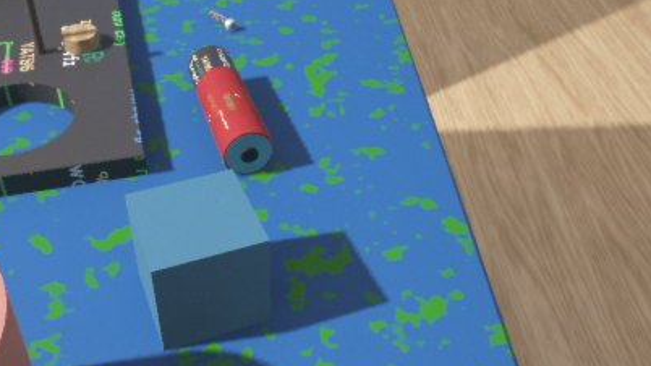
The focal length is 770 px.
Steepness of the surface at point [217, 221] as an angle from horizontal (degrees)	0
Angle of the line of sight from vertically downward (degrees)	50
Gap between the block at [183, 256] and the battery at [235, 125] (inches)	1.5
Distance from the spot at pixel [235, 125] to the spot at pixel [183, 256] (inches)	3.5
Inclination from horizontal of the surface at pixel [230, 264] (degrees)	90
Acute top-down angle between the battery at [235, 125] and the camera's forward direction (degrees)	21
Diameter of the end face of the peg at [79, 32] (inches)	0.7
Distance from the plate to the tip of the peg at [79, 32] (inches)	0.3
